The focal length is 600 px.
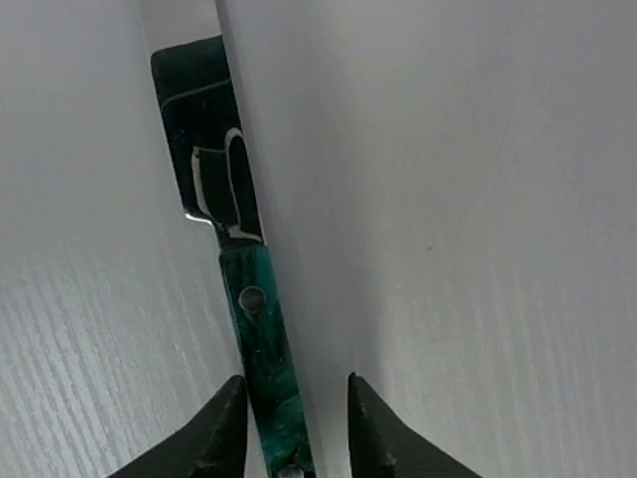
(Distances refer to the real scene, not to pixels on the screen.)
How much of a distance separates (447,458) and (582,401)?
0.092m

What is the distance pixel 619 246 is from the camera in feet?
0.513

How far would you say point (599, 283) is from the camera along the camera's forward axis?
0.157 metres

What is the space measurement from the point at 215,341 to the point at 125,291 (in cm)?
2.5

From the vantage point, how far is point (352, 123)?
0.146m

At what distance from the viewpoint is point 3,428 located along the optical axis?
14.6 centimetres

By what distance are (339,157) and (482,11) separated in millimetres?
47

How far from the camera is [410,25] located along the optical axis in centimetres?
14.5

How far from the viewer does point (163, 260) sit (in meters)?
0.145

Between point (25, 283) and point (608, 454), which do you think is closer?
point (25, 283)

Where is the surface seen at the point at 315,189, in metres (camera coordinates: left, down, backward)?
(0.001, -0.012, -0.147)

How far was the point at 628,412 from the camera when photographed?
16.2 centimetres

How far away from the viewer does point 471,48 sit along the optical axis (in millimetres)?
147

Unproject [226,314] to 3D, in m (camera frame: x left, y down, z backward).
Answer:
(0.023, 0.019, -0.148)

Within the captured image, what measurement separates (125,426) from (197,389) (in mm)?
21

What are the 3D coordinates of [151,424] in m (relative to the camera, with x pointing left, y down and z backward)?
(0.043, 0.048, -0.150)

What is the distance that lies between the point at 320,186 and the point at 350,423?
5.7 centimetres

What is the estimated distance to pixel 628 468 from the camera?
164mm

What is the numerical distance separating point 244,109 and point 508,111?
0.064 m
